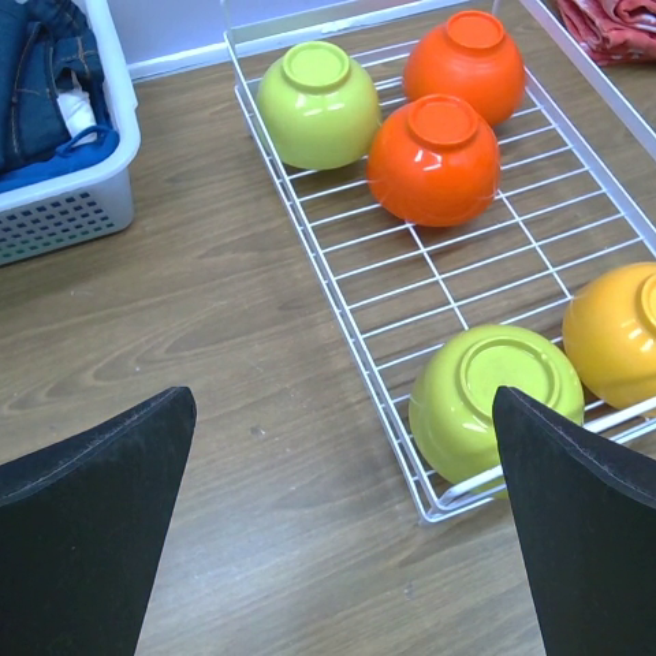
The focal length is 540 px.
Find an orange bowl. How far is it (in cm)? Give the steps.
Pixel: (468, 58)
Endpoints: (416, 46), (524, 79)
Size in the image = √((524 − 416)² + (79 − 46)²) = 113 px
Real size ≈ 9.8 cm
Depth = focal length × real size / size in the image = 540 × 9.8 / 113 = 46.8 cm
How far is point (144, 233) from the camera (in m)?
0.470
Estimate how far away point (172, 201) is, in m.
0.485
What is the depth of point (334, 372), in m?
0.418
